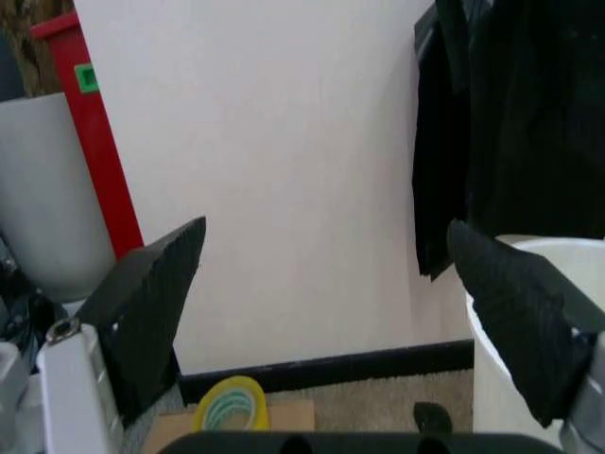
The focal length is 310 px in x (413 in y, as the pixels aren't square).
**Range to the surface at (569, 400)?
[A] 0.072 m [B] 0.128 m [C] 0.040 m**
[A]

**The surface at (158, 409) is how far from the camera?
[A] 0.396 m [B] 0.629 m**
[B]

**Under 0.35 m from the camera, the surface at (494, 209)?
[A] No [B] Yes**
[A]

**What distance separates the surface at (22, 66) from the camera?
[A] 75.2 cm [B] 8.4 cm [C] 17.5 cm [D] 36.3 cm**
[A]

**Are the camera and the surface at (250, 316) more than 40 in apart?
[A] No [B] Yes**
[A]

